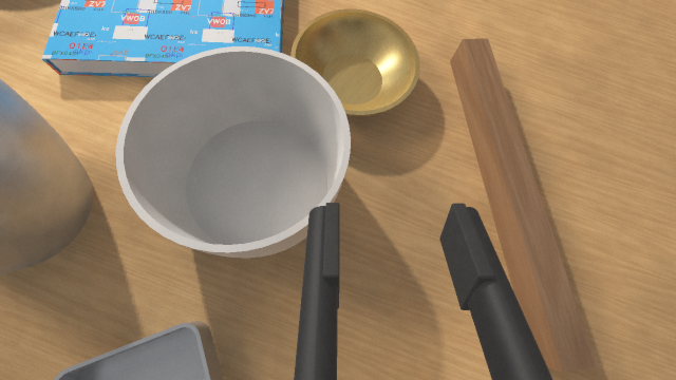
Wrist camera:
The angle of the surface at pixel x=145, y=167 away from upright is 3 degrees.
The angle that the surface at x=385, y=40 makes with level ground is 48 degrees.
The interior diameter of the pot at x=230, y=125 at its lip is 4.3 inches.
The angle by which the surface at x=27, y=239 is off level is 79 degrees.
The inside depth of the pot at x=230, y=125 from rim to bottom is 2.5 inches.
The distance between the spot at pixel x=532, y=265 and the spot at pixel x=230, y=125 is 8.8 inches.
